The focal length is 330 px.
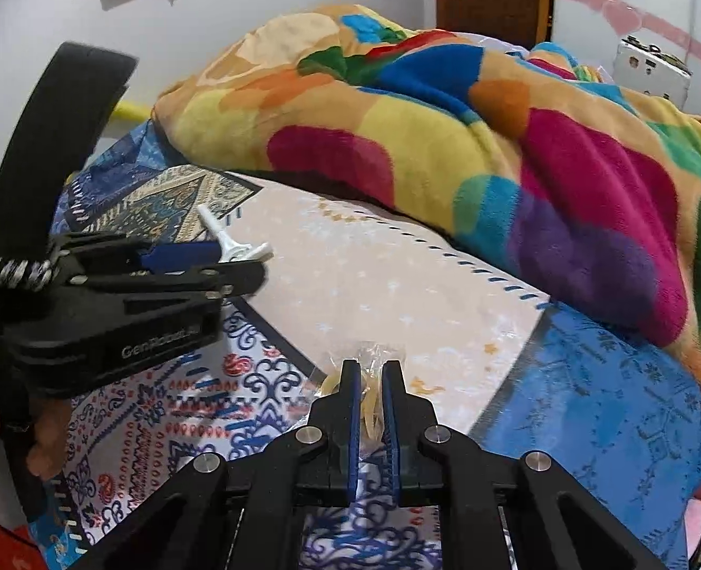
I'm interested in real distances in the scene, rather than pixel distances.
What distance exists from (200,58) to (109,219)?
110.8cm

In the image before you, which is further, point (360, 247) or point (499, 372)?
point (360, 247)

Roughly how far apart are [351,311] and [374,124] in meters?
0.172

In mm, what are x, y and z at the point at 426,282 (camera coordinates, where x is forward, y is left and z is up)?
(171, -40, 1)

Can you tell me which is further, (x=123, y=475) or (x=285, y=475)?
(x=123, y=475)

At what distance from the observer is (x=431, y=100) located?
0.850ft

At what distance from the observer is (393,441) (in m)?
0.075

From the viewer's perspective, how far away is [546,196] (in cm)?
19.1

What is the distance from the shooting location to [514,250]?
206mm

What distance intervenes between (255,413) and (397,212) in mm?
193

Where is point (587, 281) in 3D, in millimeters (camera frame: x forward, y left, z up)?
(171, -154, 3)

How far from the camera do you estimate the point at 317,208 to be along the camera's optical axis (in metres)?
0.223

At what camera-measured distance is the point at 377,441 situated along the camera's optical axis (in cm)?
12.3

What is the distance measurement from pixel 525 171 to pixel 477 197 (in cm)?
4.4

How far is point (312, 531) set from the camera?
10.1 cm

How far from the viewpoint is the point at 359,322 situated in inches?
6.36

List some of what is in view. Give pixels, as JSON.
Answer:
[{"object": "clear crumpled plastic wrapper", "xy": [375, 354]}]

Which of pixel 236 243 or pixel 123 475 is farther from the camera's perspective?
pixel 236 243
